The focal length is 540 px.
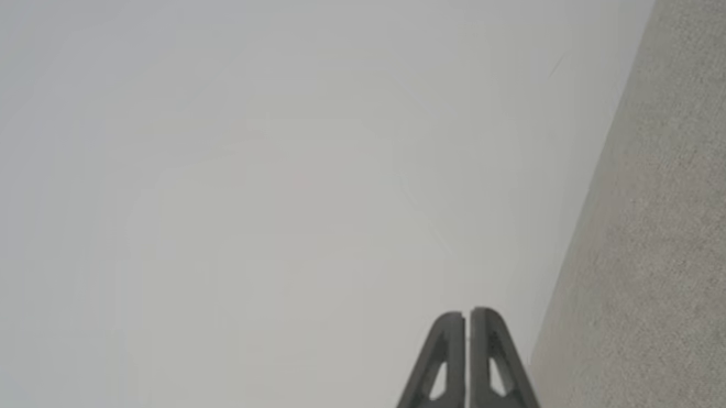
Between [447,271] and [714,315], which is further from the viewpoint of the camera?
[447,271]

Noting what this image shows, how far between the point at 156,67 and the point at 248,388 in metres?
0.370

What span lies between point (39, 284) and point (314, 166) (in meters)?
0.322

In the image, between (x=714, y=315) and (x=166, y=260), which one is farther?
(x=166, y=260)

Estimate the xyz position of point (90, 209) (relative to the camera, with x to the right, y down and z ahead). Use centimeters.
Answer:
(-27.3, 0.8, 61.0)

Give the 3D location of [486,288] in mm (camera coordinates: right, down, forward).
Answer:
(146, 99, 630)

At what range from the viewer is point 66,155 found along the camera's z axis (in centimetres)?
59.3

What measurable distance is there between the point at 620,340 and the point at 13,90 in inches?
22.56

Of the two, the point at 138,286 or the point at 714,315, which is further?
the point at 138,286

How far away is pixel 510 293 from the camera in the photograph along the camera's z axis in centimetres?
63.1

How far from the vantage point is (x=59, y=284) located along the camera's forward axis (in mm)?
637

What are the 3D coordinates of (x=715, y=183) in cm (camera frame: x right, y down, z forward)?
(15.7, -1.1, 22.5)

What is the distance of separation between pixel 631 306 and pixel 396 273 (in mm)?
365

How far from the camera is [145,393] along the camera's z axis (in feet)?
2.225

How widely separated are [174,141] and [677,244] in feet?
1.583

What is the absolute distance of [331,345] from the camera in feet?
2.158

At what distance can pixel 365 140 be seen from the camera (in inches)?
23.10

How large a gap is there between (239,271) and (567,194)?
0.375 meters

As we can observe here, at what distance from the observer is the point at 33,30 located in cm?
55.5

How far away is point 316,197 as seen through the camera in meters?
0.605

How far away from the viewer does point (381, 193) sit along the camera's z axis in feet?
1.973
